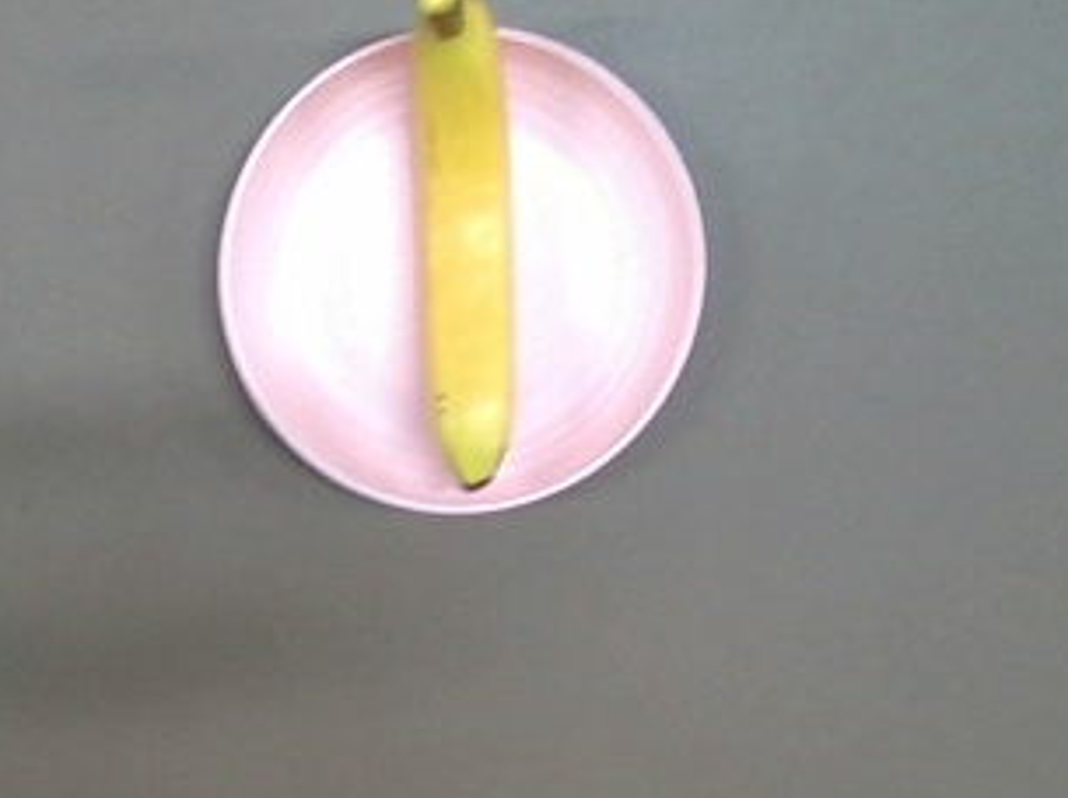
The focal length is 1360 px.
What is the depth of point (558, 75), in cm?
54.1
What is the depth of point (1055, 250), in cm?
56.4
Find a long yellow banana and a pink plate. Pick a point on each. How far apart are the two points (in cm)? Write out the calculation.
Long yellow banana: at (456, 47), depth ~ 48.7 cm
Pink plate: at (316, 243), depth ~ 56.3 cm
Difference across the image ~ 7.6 cm
Depth difference = 56.3 - 48.7 = 7.6 cm
Straight-line distance = sqrt(difference across the image**2 + depth difference**2) = sqrt(7.6**2 + 7.6**2) = 10.7 cm
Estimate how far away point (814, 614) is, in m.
0.598
